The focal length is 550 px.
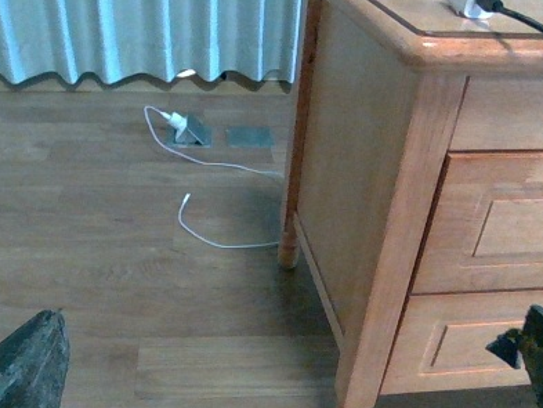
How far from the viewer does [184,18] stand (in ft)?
5.464

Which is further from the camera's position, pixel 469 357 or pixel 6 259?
pixel 6 259

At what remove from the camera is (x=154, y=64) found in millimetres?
1717

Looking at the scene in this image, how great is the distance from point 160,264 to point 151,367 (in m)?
0.242

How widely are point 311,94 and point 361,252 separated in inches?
11.69

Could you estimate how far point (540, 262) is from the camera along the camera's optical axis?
1.756ft

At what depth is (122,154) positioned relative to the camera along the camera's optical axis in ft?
4.431

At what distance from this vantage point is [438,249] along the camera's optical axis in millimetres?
505

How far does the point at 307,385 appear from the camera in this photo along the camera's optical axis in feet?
2.501

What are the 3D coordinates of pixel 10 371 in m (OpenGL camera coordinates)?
(-0.037, -0.024, -0.075)

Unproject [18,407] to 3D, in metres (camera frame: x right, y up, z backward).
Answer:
(-0.037, -0.030, -0.076)

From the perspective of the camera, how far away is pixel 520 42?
0.401m

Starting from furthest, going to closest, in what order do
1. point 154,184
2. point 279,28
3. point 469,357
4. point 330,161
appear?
point 279,28 > point 154,184 > point 330,161 > point 469,357

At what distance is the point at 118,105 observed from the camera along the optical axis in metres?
1.641

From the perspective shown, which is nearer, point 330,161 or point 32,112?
point 330,161

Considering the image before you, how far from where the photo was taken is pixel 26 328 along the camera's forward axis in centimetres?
8.5

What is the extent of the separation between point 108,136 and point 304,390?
948 mm

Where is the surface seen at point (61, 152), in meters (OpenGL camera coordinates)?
(-0.521, 0.127, -1.338)

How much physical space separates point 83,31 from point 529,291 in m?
1.476

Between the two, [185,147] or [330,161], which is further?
[185,147]

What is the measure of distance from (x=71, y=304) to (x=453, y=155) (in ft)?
2.168

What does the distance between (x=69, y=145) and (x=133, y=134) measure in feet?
0.552

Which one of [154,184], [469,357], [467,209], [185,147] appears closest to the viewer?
[467,209]
